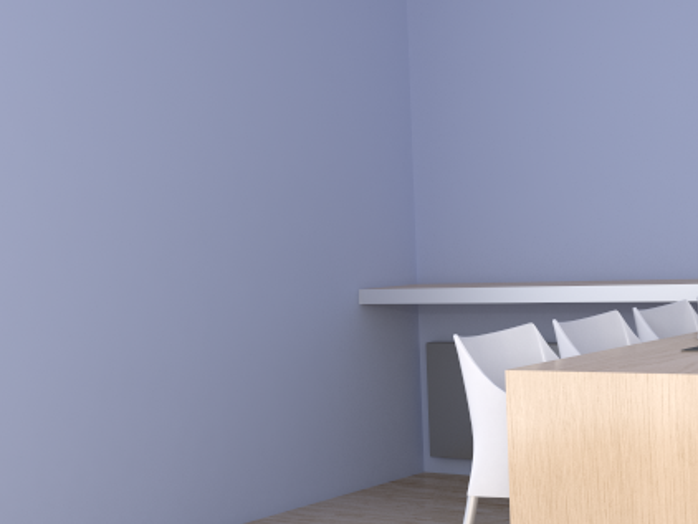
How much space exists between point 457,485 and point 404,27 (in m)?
2.00

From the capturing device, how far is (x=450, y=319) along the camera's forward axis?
644 centimetres

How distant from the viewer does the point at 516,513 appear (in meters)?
3.63

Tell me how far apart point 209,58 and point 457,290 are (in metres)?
1.37

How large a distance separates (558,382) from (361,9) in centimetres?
301

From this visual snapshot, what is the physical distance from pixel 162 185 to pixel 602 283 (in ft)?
5.79

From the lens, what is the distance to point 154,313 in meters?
5.10

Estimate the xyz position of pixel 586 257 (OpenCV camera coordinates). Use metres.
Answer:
(0.97, -0.02, 6.06)

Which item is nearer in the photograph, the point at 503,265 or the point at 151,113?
the point at 151,113

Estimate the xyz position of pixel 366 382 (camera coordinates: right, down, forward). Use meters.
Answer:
(0.07, 0.51, 6.18)

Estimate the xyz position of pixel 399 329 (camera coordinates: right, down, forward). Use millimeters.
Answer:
(218, 296, 6399)

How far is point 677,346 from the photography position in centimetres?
414

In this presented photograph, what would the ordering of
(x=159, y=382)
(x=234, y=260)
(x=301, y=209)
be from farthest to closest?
(x=301, y=209), (x=234, y=260), (x=159, y=382)

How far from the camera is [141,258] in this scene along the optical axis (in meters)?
5.05

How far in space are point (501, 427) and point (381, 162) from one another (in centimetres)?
264

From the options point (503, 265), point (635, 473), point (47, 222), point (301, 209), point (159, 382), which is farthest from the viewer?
point (503, 265)

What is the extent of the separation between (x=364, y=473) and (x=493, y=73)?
177 centimetres

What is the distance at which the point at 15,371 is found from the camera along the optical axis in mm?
4559

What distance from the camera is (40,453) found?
4.63 metres

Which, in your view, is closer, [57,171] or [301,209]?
[57,171]

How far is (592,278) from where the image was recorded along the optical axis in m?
6.05

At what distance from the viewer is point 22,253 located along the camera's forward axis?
4.60 m
